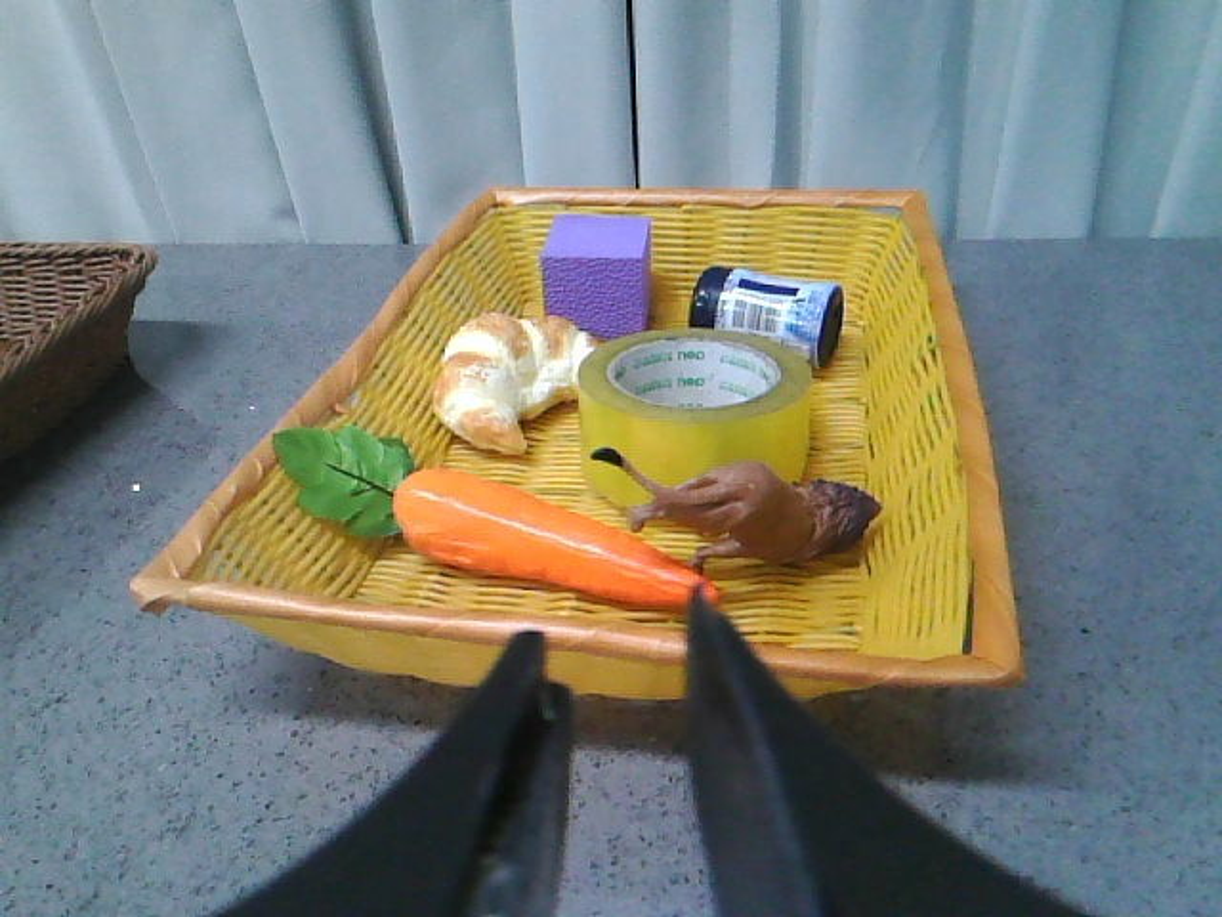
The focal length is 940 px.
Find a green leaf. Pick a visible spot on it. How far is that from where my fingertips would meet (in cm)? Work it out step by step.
Where the fingertips would meet: pixel (628, 694), depth ≈ 11.7 cm
Green leaf: pixel (350, 469), depth ≈ 41.1 cm
Forward = object depth - fingertip depth = 41.1 - 11.7 = 29.4 cm
Right of the fingertips ≈ -11.4 cm
Down from the fingertips ≈ -1.8 cm
Straight-line distance = √(forward² + right² + down²) = √(29.4² + (-11.4)² + (-1.8)²) = 31.6 cm
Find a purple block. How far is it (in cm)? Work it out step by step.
Pixel: (596, 256)
Edge pixels: (542, 275), (647, 278)
Span in the image = √((647 - 542)² + (278 - 275)²) = 105 px
Real span ≈ 6.0 cm
Distance from the camera = focal length × real span / span in the image = 940 × 6.0 / 105 = 53.7 cm
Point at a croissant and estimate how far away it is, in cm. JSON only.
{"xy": [506, 367], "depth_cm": 48.5}
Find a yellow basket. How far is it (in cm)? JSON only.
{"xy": [913, 606], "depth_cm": 33.7}
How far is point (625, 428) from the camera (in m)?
0.410
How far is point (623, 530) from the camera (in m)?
0.427
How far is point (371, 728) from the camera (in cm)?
35.4
